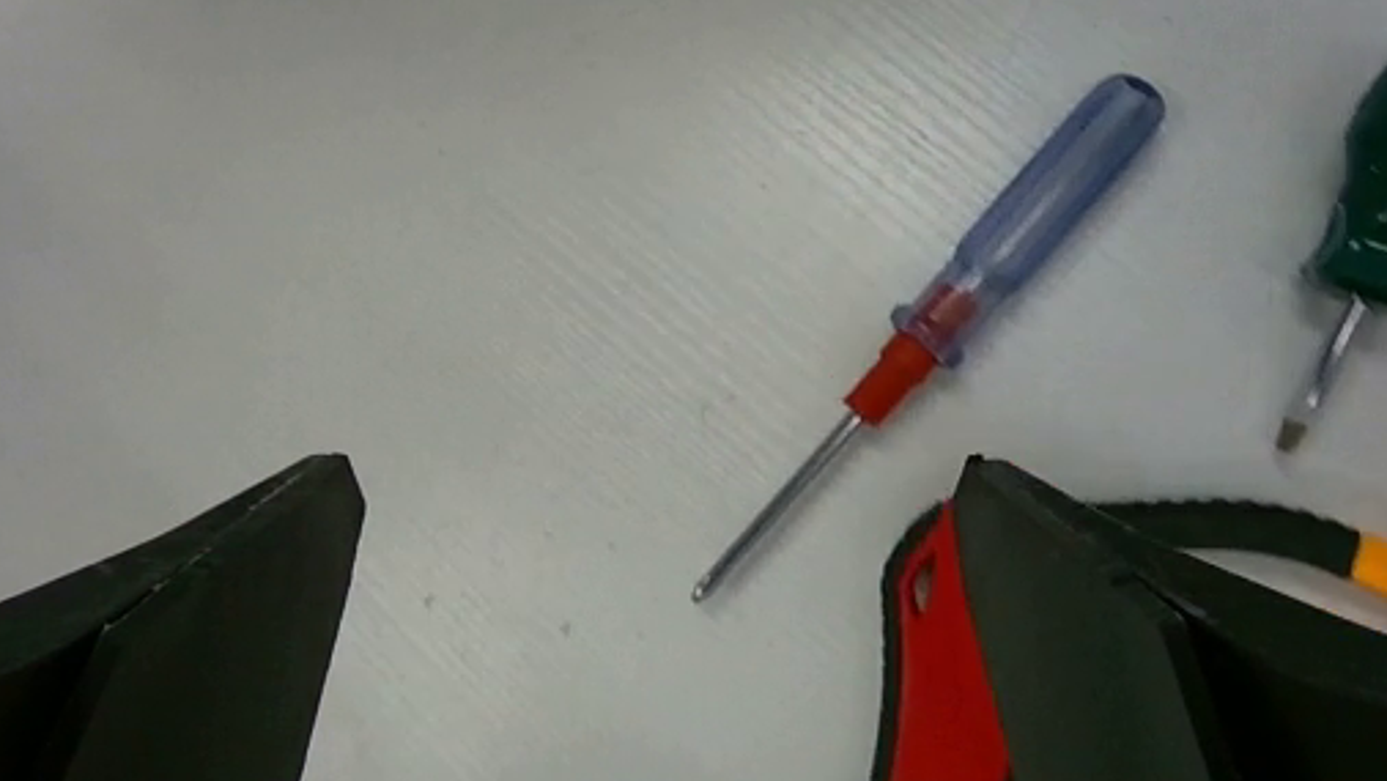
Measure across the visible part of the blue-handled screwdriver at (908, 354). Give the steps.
True size ≈ 16.2 cm
Opposite edges: (694, 597), (1147, 86)
Apparent size = √((1147 − 694)² + (597 − 86)²) = 683 px
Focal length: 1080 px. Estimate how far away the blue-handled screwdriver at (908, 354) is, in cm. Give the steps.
Distance = focal length × true size / apparent size = 1080 × 16.2 / 683 = 25.6 cm
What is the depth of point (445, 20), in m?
0.310
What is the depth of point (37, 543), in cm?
32.3
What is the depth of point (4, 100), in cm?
34.5
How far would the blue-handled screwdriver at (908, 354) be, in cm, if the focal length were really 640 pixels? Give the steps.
Distance = focal length × true size / apparent size = 640 × 16.2 / 683 = 15.2 cm
